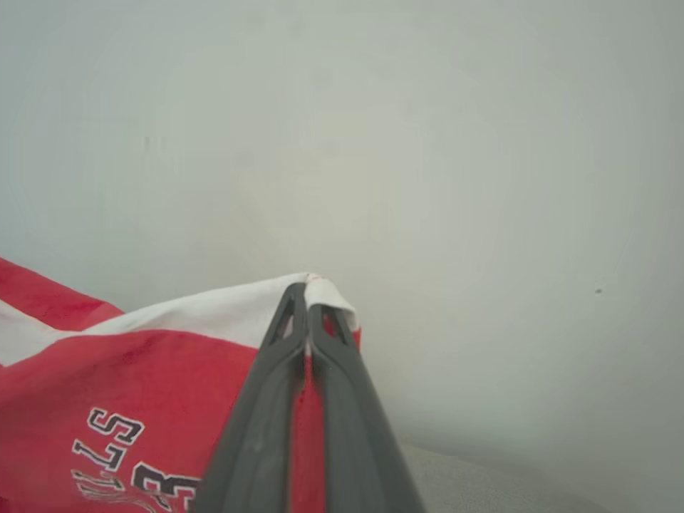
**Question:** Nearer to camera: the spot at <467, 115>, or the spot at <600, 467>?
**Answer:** The spot at <467, 115> sits closer.

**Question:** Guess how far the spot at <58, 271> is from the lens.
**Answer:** About 0.565 meters from the camera.

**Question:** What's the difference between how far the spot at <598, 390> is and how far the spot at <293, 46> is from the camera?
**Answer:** Estimated 0.068 meters.

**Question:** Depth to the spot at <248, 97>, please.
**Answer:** Maybe 0.415 meters.

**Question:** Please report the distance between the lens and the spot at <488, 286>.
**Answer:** I'd say 0.438 meters.

